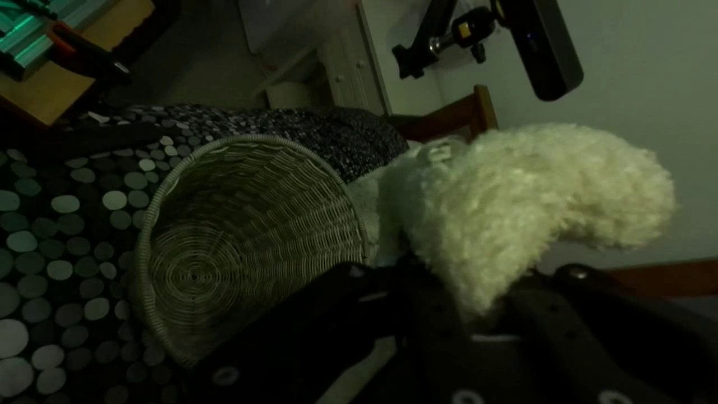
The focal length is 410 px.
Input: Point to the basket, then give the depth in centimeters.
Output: (303, 224), 62.5 cm
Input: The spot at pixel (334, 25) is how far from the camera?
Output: Approx. 137.8 cm
